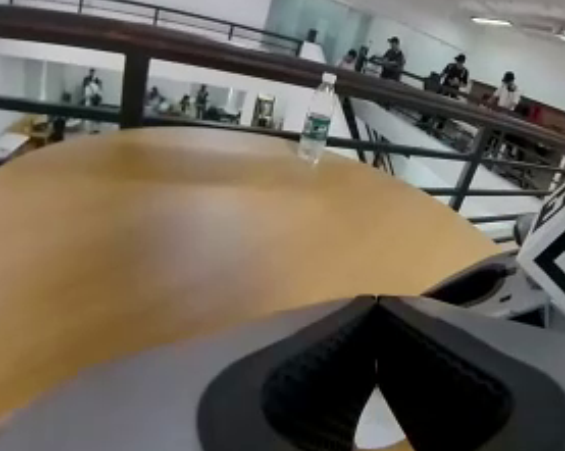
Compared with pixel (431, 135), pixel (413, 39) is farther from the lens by 0.97 m.
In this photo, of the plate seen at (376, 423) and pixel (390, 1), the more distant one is pixel (390, 1).
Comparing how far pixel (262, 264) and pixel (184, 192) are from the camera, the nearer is pixel (262, 264).
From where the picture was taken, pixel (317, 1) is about 5.26 m away.
